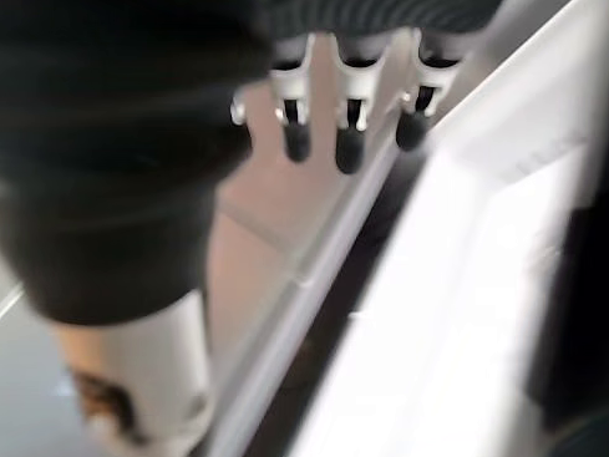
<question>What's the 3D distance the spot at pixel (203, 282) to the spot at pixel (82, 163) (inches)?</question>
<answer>1.1</answer>
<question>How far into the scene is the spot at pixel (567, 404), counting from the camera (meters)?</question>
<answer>0.173</answer>
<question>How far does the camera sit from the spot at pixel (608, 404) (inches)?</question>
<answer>6.2</answer>
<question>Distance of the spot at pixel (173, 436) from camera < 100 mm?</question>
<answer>yes</answer>
